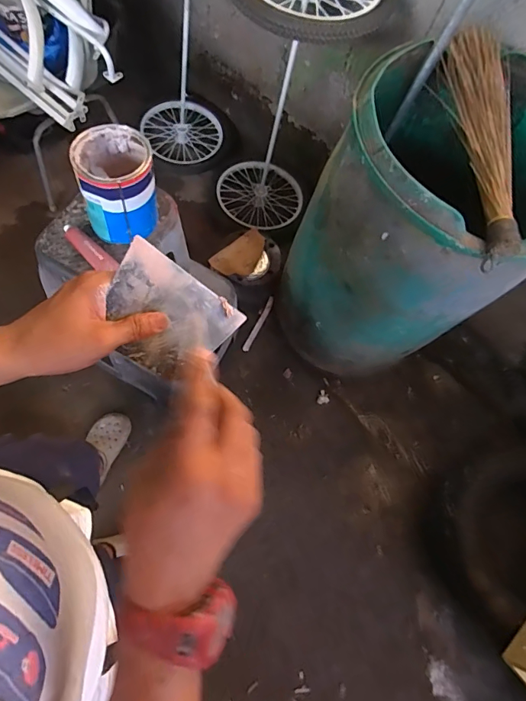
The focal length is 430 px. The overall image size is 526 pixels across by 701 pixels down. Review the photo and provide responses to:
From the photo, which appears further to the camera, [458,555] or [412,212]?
[458,555]

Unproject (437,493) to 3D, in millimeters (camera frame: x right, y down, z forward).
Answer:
(545, 448, 1426)

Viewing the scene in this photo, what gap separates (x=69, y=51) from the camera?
1299 millimetres

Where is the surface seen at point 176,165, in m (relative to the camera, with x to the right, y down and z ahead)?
(-0.377, -0.806, 1.795)

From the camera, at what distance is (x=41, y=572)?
356 millimetres

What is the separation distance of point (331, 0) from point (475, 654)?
186.0 cm

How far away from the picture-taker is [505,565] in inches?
52.55

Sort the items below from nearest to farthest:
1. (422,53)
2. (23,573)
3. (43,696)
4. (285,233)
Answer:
(43,696), (23,573), (422,53), (285,233)

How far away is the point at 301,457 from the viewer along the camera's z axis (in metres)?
1.475

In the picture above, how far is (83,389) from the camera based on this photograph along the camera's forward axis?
1.526 meters

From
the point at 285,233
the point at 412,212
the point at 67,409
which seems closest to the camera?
the point at 412,212

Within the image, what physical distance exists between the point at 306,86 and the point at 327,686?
1.969 m

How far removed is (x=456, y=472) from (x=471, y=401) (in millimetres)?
300

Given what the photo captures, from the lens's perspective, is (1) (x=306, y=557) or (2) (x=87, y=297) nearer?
(2) (x=87, y=297)

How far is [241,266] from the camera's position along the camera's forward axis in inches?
62.17

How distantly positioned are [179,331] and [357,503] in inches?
48.80

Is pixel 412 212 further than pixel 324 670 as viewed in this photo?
No

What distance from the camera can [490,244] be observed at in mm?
790

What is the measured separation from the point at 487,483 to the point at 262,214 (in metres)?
1.272

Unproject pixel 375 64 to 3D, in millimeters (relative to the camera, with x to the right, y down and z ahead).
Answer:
(243, -630, 930)

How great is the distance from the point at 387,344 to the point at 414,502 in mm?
545

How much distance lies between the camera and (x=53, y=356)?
1.126 feet

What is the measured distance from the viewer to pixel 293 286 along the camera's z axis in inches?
55.05
